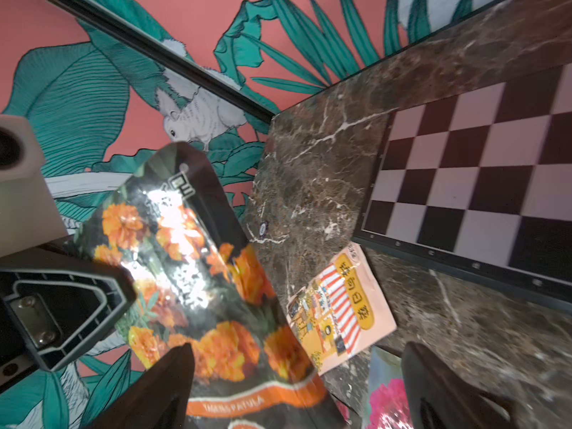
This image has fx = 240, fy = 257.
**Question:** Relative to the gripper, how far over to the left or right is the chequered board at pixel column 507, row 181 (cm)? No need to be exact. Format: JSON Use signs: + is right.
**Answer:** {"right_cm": 15}

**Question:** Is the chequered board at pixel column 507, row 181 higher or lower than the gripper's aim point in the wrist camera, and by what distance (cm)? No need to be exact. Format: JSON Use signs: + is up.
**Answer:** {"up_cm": 4}

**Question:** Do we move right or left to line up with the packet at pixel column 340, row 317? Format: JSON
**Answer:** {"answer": "right"}

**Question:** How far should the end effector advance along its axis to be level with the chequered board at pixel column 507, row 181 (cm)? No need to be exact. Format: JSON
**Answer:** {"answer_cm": 10}

